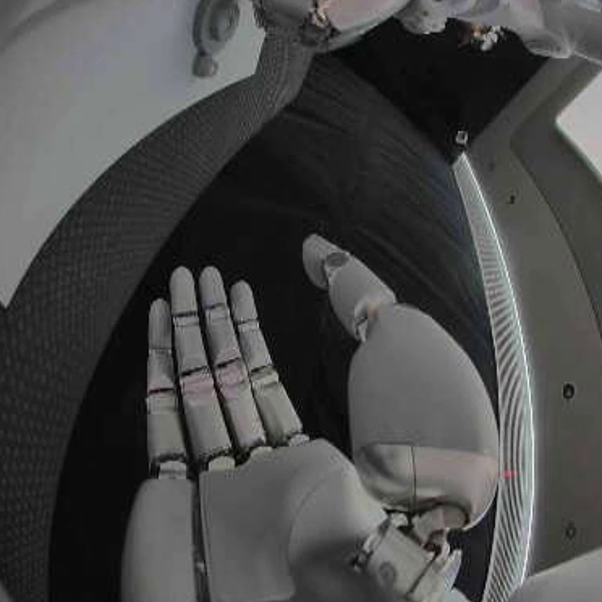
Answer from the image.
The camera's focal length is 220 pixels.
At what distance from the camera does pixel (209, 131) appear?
Approximately 27.0 centimeters
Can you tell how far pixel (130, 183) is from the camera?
Approximately 16.5 centimeters
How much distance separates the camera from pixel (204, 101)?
Approximately 21.5 centimeters
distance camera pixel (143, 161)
Approximately 16.8 centimeters
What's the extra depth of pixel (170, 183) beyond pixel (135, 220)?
Approximately 4.1 centimeters
